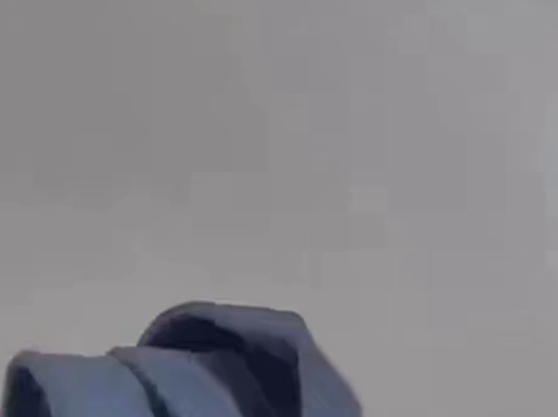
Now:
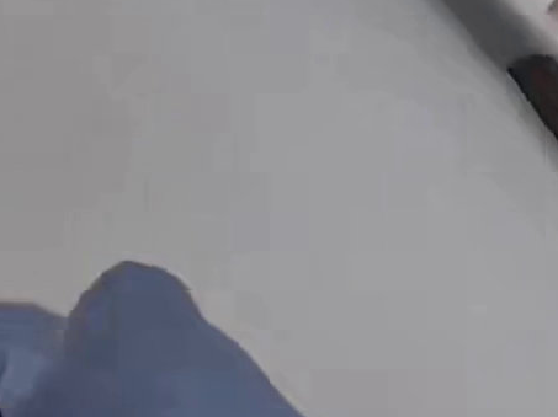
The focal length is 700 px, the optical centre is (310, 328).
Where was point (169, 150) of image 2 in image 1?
[527, 191]
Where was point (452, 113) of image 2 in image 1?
out of view
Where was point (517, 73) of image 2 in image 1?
out of view
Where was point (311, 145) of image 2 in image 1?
out of view
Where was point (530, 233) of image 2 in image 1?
out of view
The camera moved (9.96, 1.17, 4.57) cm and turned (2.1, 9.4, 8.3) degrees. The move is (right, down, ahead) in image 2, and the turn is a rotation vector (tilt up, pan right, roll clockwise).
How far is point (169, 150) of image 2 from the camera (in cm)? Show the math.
Match in image 1: (527, 191)
Lens distortion: too large to triangulate
Estimated depth ≈ 28.7 cm
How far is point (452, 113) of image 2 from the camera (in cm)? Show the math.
Match in image 1: out of view, so can't triangulate
Estimated depth ≈ 60.2 cm
